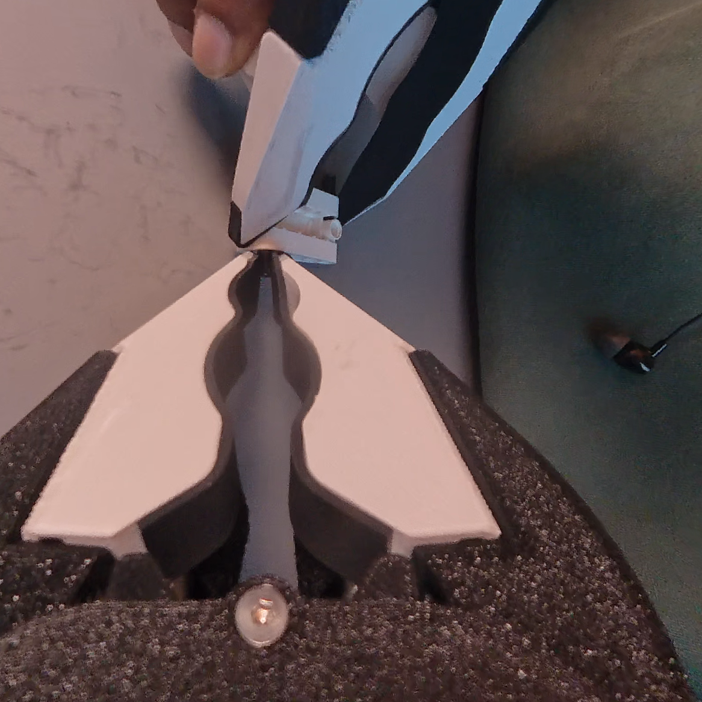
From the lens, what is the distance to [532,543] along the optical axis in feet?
0.232

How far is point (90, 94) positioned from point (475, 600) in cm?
14.1

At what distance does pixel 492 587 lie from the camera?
6.5cm

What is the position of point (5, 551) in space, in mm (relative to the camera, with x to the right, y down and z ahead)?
(-44, 25, 58)

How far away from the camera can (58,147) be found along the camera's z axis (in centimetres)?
11.2

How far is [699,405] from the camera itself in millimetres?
214

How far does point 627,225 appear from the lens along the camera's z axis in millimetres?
218

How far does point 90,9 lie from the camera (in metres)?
0.114

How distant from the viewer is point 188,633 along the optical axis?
5.1cm

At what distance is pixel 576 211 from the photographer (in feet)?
0.754

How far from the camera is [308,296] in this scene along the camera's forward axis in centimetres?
11.3

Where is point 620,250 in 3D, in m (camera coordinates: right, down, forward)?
(0.109, -0.045, 0.221)

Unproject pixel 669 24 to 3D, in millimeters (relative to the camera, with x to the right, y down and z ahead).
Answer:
(137, -147, 227)
